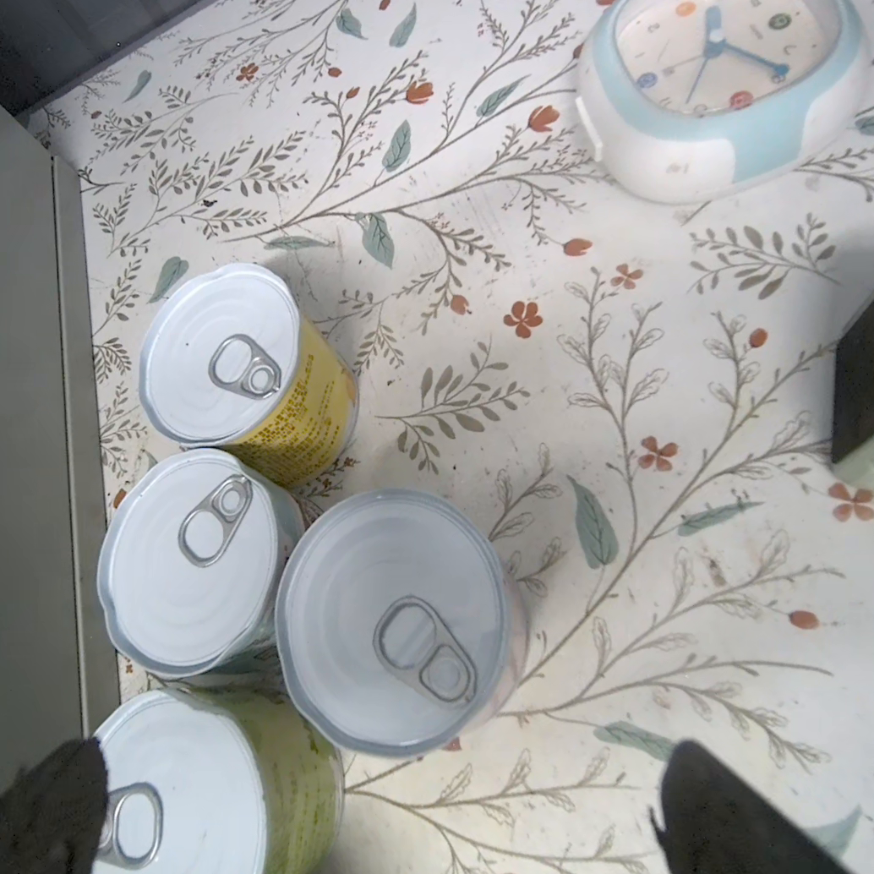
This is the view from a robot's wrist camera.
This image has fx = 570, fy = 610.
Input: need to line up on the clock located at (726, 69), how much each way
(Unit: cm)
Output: right 14.2 centimetres and up 11.2 centimetres
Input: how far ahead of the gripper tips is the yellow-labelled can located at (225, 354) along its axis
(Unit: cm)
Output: 15.8 centimetres
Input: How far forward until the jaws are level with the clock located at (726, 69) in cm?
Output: 20.6 centimetres
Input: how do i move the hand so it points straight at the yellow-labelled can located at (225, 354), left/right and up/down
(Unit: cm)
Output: left 6.0 centimetres and up 1.7 centimetres
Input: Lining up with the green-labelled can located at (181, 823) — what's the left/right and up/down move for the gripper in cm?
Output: left 6.1 centimetres and down 8.9 centimetres
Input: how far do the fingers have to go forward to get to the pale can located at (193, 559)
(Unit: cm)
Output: 10.3 centimetres
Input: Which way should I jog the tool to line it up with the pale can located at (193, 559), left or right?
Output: left
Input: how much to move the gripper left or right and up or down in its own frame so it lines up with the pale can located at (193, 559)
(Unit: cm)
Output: left 6.5 centimetres and down 3.7 centimetres
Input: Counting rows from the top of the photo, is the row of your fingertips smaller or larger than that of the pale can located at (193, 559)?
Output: larger
